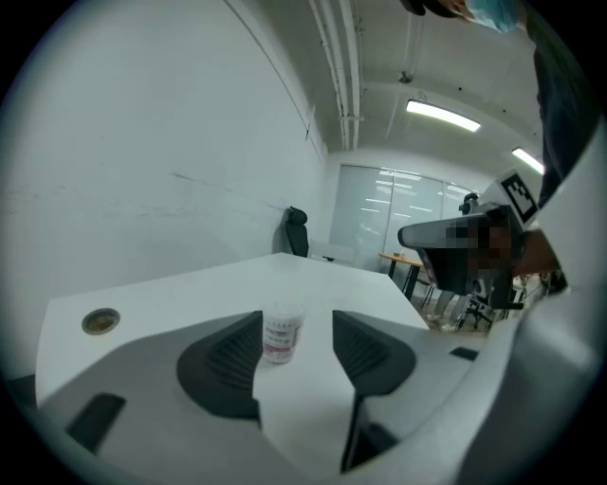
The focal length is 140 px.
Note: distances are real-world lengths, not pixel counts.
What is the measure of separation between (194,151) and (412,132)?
3.794 meters

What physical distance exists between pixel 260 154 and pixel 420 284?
128.23 inches

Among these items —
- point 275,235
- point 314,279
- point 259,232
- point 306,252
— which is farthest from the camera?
point 306,252

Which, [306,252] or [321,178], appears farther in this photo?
[321,178]

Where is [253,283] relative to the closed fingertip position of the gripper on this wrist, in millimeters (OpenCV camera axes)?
(-139, 58, 252)

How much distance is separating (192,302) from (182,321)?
0.058 meters

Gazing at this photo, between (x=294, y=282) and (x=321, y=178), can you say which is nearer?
(x=294, y=282)

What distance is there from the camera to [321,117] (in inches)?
76.86

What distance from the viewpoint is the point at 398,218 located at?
2.426 metres

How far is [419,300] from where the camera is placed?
2117 millimetres

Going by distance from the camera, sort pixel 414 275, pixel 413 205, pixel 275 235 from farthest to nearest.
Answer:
pixel 413 205 > pixel 414 275 > pixel 275 235

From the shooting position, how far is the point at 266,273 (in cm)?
46.3

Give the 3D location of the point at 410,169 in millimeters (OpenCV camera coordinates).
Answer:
(2141, -1465, 2268)

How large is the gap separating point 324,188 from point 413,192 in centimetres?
179.4

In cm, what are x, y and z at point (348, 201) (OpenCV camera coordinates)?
(90.2, -81.1, 268.5)

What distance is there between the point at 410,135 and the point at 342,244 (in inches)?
110.10

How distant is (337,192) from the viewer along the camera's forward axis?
273.4cm

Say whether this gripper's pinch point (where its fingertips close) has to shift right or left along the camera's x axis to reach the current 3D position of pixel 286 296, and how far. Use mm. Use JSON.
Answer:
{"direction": "left", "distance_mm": 45}

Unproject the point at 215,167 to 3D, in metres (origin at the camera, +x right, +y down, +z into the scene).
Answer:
(-0.419, -0.363, 0.580)

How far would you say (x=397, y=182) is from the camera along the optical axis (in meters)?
2.375

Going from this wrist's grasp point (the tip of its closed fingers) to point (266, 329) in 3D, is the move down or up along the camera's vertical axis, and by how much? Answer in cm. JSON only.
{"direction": "down", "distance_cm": 3.8}

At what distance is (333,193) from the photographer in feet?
8.970

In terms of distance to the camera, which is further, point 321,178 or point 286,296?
point 321,178

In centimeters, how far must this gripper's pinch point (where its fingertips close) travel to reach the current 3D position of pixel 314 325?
15.5

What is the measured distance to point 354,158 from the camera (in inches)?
101.57

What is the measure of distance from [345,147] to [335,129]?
0.599m

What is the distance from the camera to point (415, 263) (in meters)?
1.488
